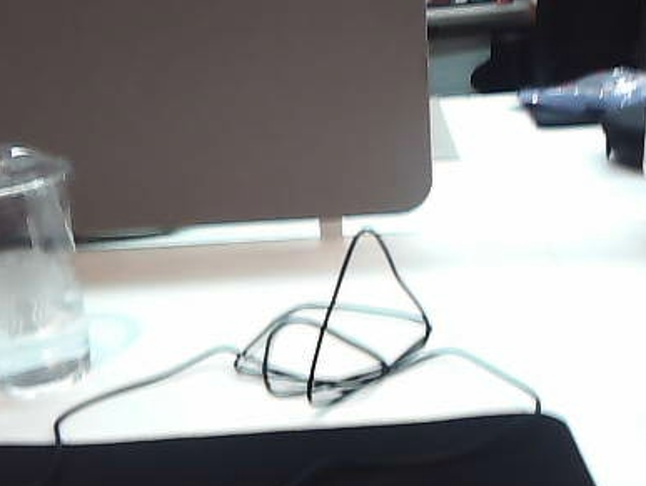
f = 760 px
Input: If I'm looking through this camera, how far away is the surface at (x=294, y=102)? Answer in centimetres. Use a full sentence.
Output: The range from the camera to the surface at (x=294, y=102) is 68.7 centimetres.
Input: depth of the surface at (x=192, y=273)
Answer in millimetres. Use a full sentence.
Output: The surface at (x=192, y=273) sits 689 millimetres from the camera.
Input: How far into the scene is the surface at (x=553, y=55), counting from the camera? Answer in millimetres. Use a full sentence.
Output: The estimated depth of the surface at (x=553, y=55) from the camera is 3056 millimetres.
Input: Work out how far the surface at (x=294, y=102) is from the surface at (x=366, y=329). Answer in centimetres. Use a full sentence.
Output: Measured in 3D, the distance from the surface at (x=294, y=102) to the surface at (x=366, y=329) is 23.9 centimetres.
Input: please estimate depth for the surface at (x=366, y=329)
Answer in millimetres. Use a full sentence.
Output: The distance from the camera to the surface at (x=366, y=329) is 552 millimetres.
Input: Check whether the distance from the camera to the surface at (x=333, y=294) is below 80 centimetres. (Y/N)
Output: Y.
